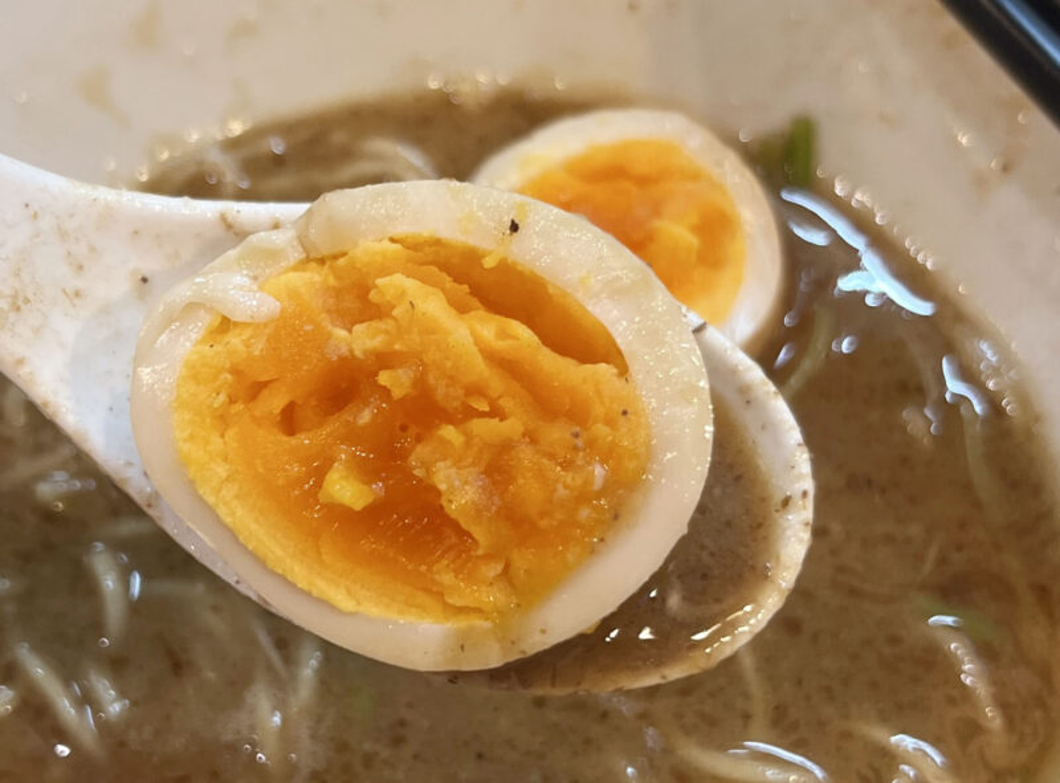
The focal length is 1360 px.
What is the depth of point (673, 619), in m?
0.135
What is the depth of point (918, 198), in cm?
16.1
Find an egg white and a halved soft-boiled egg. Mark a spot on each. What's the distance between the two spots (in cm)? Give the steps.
Egg white: pixel (533, 249), depth ≈ 11.8 cm
Halved soft-boiled egg: pixel (427, 420), depth ≈ 11.5 cm
Gap in the image plane ≈ 1.7 cm
Depth gap = 11.8 - 11.5 = 0.3 cm
Distance = √(gap in the image plane² + depth gap²) = √(1.7² + 0.3²) = 1.7 cm
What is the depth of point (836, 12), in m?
0.161
